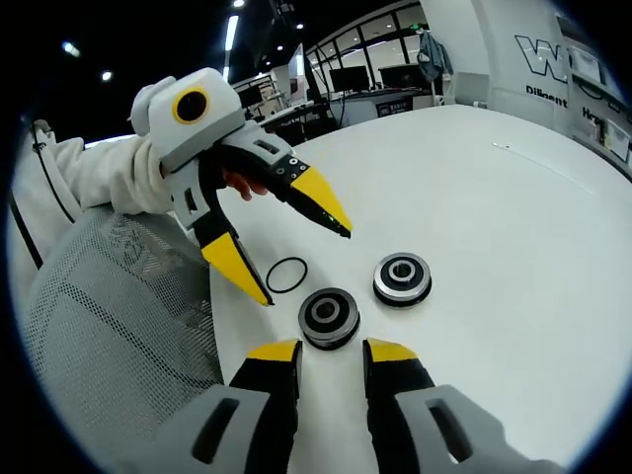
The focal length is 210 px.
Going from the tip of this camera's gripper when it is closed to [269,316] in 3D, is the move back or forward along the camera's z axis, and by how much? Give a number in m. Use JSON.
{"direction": "forward", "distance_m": 0.040}

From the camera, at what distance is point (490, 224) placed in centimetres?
16.8

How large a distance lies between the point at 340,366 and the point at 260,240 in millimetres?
184

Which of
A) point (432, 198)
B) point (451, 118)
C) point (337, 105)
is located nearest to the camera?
point (432, 198)

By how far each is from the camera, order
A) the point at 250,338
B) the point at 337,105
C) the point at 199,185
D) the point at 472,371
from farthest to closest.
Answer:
the point at 337,105 > the point at 250,338 > the point at 199,185 > the point at 472,371

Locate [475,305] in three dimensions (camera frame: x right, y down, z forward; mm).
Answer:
(109, 46, 120)

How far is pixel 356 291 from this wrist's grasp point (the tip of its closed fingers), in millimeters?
48

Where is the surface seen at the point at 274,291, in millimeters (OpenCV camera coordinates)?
(-48, 45, 185)

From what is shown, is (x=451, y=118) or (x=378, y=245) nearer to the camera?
(x=378, y=245)

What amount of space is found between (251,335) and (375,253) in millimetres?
131

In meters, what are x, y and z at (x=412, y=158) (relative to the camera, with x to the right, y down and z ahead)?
(0.150, -0.148, 0.324)

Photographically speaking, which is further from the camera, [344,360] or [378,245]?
[378,245]

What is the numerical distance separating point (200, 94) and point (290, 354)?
17.2 cm

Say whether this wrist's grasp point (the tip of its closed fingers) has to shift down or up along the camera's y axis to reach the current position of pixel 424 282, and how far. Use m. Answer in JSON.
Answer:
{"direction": "up", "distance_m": 0.034}

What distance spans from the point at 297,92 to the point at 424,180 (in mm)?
704

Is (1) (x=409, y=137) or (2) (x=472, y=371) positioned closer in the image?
(2) (x=472, y=371)

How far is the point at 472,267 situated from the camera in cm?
14.4

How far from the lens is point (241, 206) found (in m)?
0.357

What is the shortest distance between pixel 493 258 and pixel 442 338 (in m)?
0.090

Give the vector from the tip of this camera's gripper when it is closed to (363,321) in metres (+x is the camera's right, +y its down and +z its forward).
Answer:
(0.023, -0.006, 0.016)

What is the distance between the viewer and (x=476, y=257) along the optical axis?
14.9 centimetres

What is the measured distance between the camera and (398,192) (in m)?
0.253

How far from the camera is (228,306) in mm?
185

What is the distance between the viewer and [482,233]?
0.164 meters

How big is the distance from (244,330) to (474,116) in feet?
3.006

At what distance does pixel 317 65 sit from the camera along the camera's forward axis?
3605 mm

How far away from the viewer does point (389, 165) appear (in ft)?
1.053
